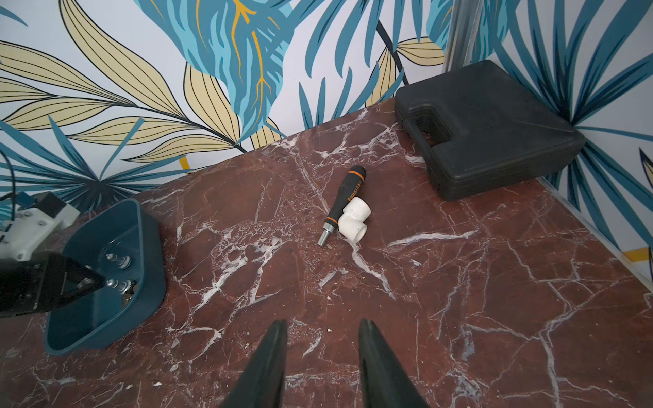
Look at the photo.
Q1. How wide must the gripper open to fit around the white elbow fitting at (354, 220) (cm)? Digits only.
A1. 4.2

Q2. Work out how long the white elbow fitting at (354, 220) is. In cm, please. Digits only.
A2. 6.2

Q3. From the camera, how far is the white elbow fitting at (354, 220) (cm)? Digits only.
A3. 36.4

Q4. Please estimate how far the flat black case at (487, 130) lies from the white elbow fitting at (354, 220). In cm, please. Digits only.
A4. 24.0

Q5. From this vantage point, how far off is the flat black case at (487, 130) (cm)? Digits only.
A5. 35.1

